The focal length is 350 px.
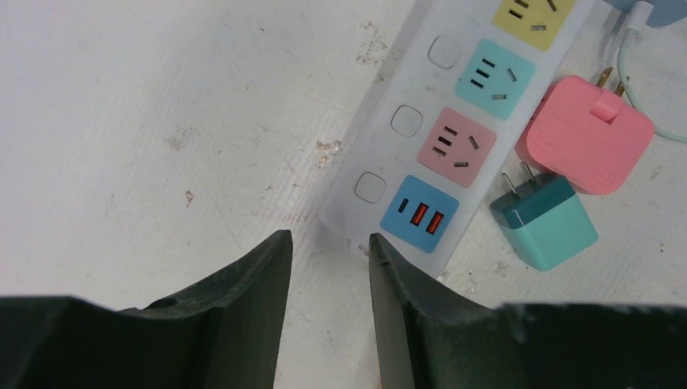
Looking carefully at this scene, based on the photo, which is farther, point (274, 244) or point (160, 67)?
point (160, 67)

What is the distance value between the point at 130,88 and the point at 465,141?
0.695 feet

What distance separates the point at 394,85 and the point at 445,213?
0.251ft

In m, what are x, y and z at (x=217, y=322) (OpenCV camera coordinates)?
(-0.023, 0.023, 0.064)

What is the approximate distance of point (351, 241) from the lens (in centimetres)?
20.2

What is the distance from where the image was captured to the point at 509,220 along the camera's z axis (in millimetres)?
201

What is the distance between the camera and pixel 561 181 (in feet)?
0.646

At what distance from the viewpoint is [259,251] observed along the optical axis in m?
0.115

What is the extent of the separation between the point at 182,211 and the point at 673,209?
0.316 meters

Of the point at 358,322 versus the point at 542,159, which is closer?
the point at 542,159

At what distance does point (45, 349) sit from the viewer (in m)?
0.032

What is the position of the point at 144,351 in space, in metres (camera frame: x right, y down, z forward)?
(-0.026, 0.020, 0.046)

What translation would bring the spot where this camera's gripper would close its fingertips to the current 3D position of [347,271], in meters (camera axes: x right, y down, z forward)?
(0.009, 0.031, 0.082)

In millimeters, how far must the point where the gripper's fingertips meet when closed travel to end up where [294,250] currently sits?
87

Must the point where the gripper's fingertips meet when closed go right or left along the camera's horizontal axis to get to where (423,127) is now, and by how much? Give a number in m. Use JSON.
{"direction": "right", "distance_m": 0.050}

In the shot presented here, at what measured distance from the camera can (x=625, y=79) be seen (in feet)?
0.668

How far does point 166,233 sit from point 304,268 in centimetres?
9.5

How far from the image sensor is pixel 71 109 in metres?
0.228

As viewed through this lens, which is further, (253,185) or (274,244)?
(253,185)

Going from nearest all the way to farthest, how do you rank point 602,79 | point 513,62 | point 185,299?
1. point 185,299
2. point 513,62
3. point 602,79

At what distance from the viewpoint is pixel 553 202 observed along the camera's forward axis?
0.196m

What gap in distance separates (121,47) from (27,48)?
62 mm

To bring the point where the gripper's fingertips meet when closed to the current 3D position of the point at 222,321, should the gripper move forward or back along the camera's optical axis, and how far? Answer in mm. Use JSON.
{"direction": "back", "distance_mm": 84}

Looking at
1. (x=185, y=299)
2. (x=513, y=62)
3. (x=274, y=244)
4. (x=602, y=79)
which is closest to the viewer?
(x=185, y=299)

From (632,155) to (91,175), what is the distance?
33.8cm

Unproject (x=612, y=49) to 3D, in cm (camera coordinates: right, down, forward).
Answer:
(16.8, -9.2, 21.4)

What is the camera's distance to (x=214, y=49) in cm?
22.2
